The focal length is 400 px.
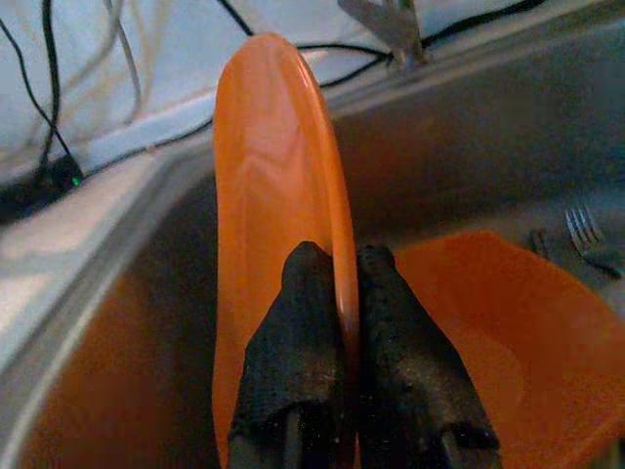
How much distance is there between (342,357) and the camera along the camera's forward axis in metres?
0.062

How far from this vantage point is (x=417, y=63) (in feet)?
1.179

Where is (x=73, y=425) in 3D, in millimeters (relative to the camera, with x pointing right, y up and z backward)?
(-114, -93, -186)

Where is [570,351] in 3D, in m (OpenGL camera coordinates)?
(0.162, -0.075, -0.243)

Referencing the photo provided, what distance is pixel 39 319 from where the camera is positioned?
9.40 inches

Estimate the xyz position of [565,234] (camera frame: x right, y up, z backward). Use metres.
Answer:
(0.239, -0.003, -0.366)

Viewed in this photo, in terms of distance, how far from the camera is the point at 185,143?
0.435 meters

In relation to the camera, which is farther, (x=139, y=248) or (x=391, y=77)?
(x=391, y=77)

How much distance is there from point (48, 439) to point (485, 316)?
0.912 feet

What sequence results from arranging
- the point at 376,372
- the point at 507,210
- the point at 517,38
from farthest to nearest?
the point at 507,210 > the point at 517,38 > the point at 376,372

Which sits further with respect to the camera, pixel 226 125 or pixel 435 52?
pixel 435 52

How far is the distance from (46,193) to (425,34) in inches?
17.61

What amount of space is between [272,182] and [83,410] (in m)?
0.151

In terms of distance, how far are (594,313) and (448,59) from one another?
0.241m

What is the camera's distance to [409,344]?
0.201 ft

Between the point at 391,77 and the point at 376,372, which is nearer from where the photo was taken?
the point at 376,372

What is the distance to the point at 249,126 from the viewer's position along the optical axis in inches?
6.94

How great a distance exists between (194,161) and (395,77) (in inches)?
8.14

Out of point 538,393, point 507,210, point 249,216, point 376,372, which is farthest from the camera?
point 507,210

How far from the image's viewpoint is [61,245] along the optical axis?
0.331 metres

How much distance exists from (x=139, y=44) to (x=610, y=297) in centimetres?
48.3

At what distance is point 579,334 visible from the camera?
0.804ft

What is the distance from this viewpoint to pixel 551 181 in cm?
37.1
